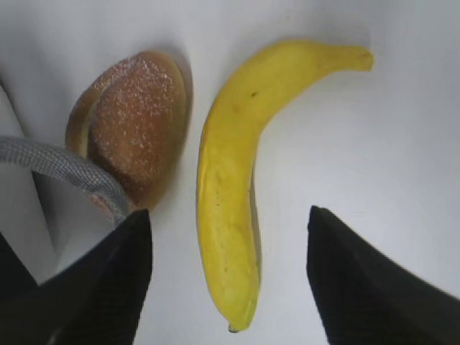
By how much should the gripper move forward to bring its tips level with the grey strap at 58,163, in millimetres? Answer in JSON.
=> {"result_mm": 71}
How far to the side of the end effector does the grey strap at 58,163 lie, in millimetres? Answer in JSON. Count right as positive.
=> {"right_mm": -87}
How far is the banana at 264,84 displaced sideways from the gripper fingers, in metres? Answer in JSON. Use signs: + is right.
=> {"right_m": 0.023}
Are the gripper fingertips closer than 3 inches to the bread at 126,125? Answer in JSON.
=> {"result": false}
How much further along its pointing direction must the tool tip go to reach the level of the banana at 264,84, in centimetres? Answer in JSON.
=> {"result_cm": 10.6}
